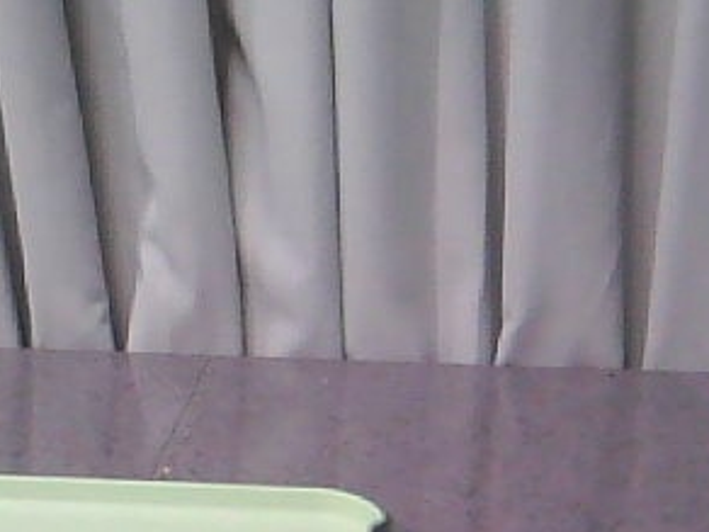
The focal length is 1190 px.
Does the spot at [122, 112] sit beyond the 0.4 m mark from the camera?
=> yes
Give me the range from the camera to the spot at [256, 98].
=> 0.787 m
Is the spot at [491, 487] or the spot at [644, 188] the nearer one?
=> the spot at [491, 487]
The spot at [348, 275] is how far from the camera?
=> 0.788 m
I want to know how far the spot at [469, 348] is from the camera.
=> 0.791 m
